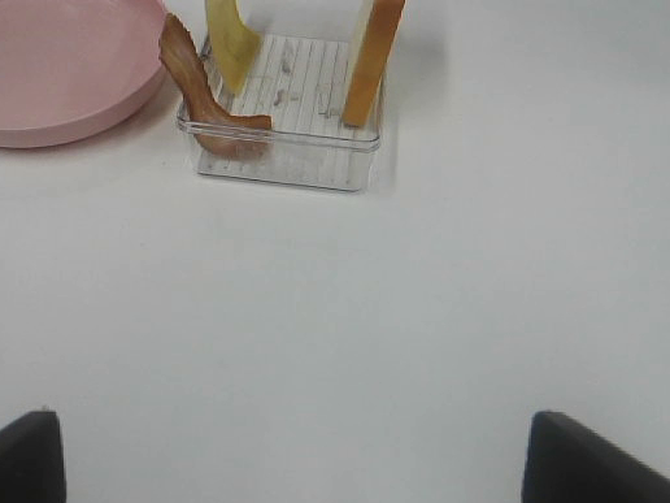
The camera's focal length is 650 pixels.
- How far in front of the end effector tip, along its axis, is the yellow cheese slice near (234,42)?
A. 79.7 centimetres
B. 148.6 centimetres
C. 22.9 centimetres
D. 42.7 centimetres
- D
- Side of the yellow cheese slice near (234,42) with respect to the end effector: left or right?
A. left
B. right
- A
